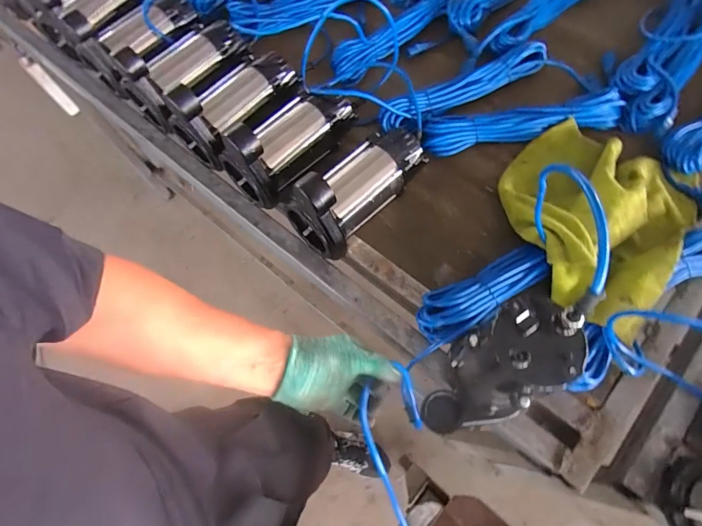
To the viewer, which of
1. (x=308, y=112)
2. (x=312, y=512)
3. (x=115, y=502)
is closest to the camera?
(x=115, y=502)

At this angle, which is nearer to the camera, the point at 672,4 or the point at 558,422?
the point at 558,422

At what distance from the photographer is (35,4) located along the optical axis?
2.702 ft

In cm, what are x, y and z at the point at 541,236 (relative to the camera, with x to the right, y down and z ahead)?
(27.7, -3.9, 57.1)

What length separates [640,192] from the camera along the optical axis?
0.611 metres

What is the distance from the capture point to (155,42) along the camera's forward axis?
2.721ft

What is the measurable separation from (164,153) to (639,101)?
2.951ft

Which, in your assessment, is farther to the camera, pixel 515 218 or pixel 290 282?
pixel 290 282

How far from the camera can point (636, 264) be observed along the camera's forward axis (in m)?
0.574

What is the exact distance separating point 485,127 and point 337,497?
1159 millimetres

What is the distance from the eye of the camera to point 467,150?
730 millimetres

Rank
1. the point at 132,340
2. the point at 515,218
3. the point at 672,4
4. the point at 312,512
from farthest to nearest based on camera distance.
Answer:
the point at 312,512
the point at 672,4
the point at 515,218
the point at 132,340

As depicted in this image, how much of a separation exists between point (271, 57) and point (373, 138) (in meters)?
0.273

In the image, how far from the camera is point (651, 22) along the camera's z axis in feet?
2.644

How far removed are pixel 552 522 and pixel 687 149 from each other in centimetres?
107.9

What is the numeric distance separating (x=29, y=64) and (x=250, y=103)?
2.636 ft

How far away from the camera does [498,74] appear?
76.1 cm

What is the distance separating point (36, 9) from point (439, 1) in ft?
2.745

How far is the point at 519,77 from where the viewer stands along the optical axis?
0.781 metres

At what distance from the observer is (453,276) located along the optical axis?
0.635m

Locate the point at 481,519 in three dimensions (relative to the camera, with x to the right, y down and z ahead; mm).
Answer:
(169, 333, 513)

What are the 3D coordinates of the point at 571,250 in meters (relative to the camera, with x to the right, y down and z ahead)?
(0.310, -0.018, 0.550)

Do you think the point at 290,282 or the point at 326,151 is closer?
the point at 326,151
